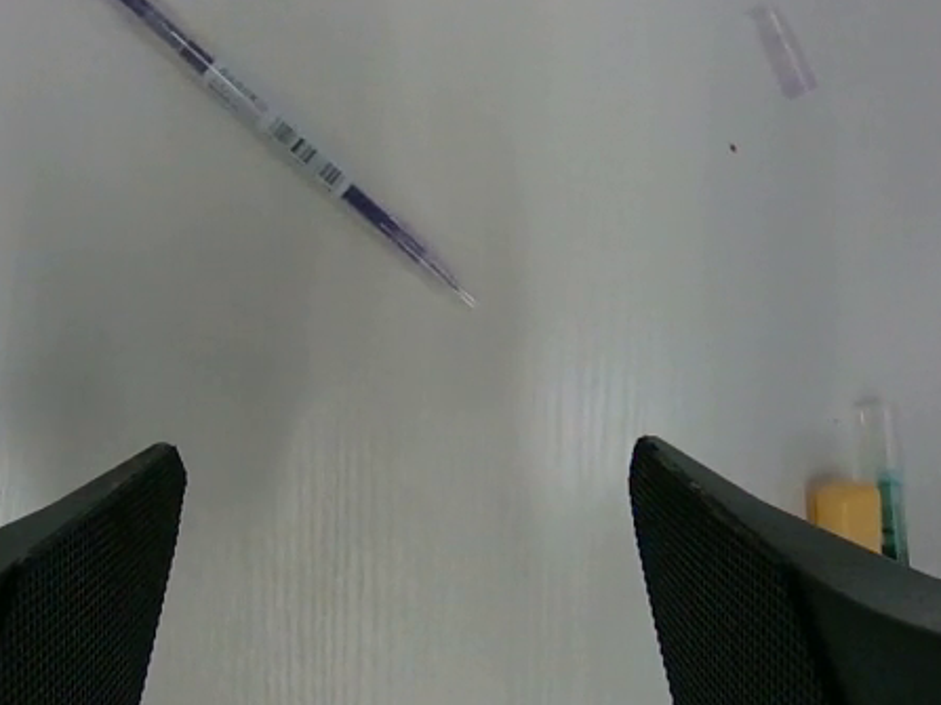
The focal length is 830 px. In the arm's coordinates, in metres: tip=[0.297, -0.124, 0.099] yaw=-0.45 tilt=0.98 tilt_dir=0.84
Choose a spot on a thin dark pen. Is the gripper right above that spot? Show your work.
Thin dark pen: at (268, 123)
Where the gripper would land: (280, 435)
Error right in the image ~ -0.006 m
Error up in the image ~ 0.086 m
Image right, in the arm's axes = (cos(yaw), sin(yaw)) = (cos(-0.45), sin(-0.45)) = (0.900, -0.435)
Image up, in the arm's axes = (-sin(yaw), cos(yaw)) = (0.435, 0.900)
Move = error right * image right + error up * image up = -0.006 * (0.900, -0.435) + 0.086 * (0.435, 0.900) = (0.032, 0.080) m
Target = tip + move = (0.297, -0.124) + (0.032, 0.080) = (0.329, -0.044) m
Distance to move = sqrt(0.032**2 + 0.080**2) = 0.086 m
Lined up (within 0.02 m)? 0.086 >= 0.02, so no
